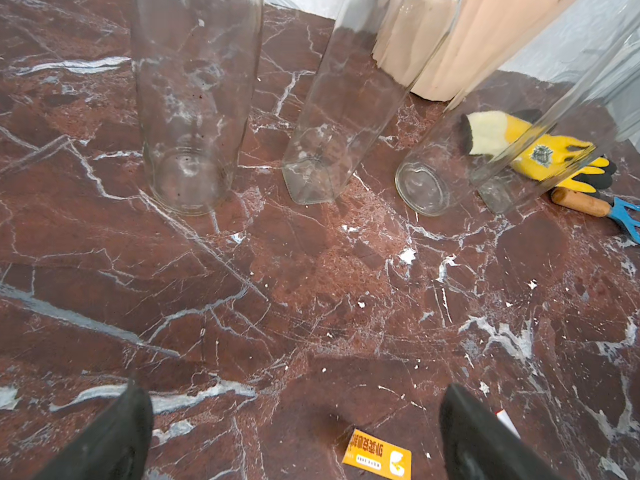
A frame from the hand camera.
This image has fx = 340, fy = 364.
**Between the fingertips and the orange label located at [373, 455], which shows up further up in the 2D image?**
The fingertips

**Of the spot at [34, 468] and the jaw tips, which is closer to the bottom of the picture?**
The spot at [34, 468]

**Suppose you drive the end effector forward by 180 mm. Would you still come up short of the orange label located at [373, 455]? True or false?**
False

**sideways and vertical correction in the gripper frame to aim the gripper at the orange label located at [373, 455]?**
58 mm right, then 168 mm down

